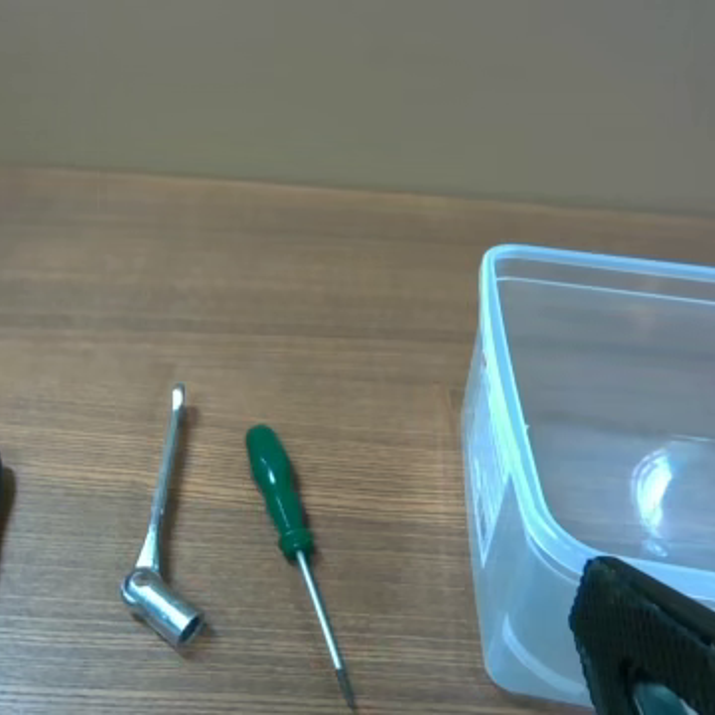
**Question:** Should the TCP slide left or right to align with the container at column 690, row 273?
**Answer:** right

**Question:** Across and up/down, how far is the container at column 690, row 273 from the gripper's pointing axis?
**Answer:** 0.193 meters to the right, then 0.023 meters down

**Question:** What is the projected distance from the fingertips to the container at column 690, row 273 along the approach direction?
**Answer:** ~0.214 meters

